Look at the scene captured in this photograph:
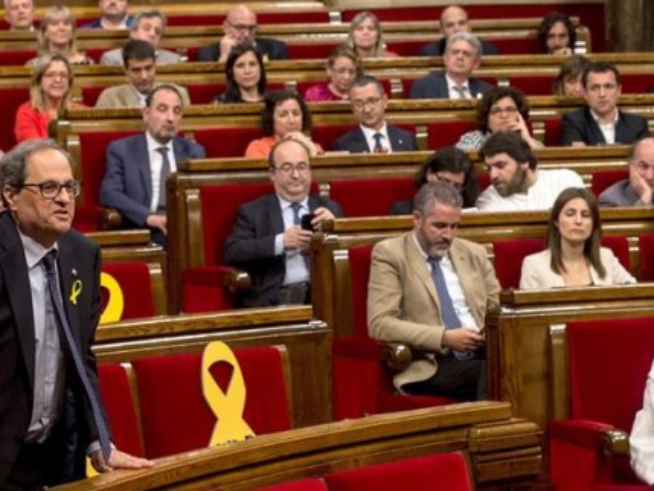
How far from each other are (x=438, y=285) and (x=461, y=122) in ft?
10.8

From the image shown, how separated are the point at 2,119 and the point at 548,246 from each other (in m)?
3.84

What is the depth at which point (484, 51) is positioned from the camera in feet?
53.3

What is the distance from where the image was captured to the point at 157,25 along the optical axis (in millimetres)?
14826

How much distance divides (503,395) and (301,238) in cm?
223

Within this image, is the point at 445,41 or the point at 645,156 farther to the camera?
the point at 445,41

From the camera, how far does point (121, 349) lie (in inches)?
278

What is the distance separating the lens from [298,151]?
10711mm

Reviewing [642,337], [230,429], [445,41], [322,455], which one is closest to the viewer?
[322,455]

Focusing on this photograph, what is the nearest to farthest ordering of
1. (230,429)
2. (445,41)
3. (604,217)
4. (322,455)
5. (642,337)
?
(322,455) → (230,429) → (642,337) → (604,217) → (445,41)

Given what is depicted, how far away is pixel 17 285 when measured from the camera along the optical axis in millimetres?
5643

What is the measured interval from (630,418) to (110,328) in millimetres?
1581

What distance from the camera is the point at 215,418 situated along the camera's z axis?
705 cm

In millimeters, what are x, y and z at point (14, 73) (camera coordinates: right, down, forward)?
(-1034, -568, 13340)

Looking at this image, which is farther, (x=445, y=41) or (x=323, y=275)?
(x=445, y=41)

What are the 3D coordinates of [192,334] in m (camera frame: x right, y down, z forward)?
(-0.24, 0.16, 7.25)

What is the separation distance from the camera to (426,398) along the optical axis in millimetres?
9157

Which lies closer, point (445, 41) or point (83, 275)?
point (83, 275)

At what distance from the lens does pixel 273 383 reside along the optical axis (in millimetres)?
7277

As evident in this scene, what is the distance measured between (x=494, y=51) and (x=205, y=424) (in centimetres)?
929

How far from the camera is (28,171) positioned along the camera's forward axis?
18.4 ft

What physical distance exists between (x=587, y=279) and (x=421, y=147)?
10.6ft

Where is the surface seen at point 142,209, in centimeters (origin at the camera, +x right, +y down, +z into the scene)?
(-53, -10, 1161)
